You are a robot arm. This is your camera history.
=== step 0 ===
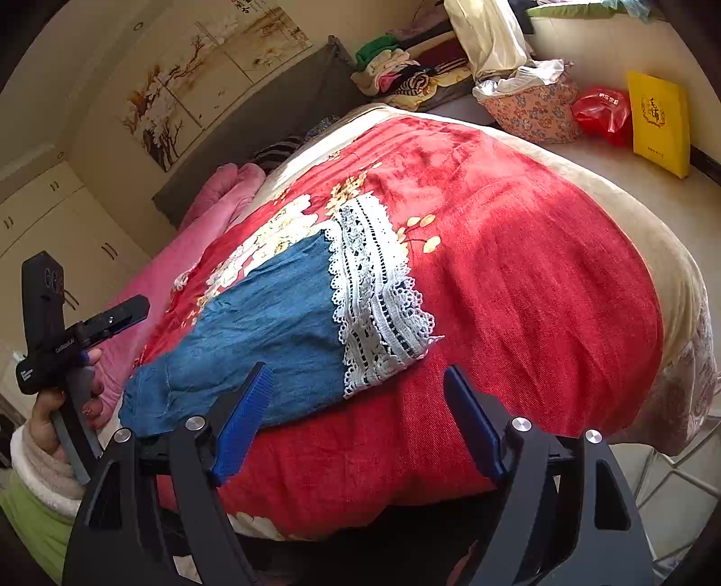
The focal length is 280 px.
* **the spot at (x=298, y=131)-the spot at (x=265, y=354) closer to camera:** The spot at (x=265, y=354)
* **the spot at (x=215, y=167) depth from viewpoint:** 194.5 cm
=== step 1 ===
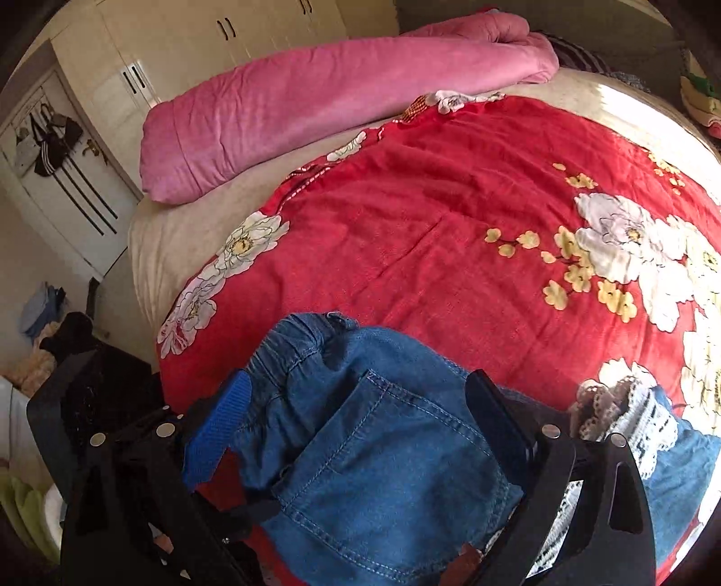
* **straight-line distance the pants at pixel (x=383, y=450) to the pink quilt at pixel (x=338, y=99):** 54.6 cm
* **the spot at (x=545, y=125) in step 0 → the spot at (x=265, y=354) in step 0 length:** 143.3 cm
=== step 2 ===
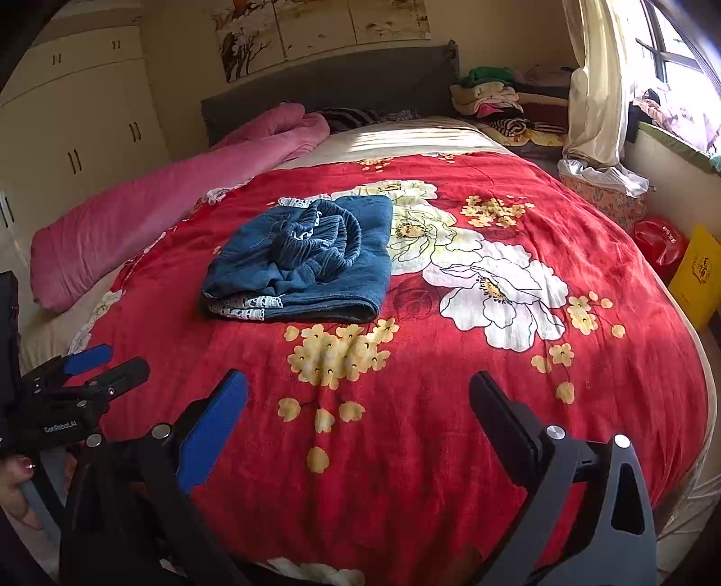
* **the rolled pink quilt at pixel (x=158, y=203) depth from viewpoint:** 59.6 cm
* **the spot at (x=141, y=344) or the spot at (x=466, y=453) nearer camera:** The spot at (x=466, y=453)
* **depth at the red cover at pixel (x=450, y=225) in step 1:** 24.0 cm
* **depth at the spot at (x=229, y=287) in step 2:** 23.0 cm
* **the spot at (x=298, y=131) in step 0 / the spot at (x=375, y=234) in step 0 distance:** 200.1 cm
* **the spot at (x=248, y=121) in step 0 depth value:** 177.3 cm
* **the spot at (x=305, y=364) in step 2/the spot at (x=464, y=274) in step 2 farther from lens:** The spot at (x=464, y=274) in step 2
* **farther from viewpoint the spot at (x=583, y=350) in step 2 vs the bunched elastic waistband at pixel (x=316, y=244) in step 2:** The bunched elastic waistband at pixel (x=316, y=244) in step 2
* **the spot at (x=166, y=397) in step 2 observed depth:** 20.5 cm
